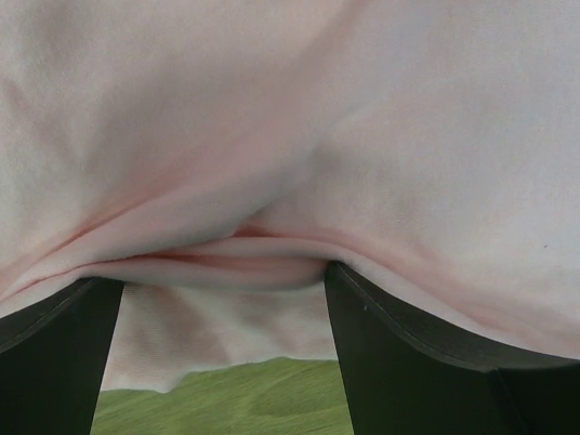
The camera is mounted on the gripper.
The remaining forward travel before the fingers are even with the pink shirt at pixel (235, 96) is 30 mm.
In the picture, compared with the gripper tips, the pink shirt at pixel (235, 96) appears higher.
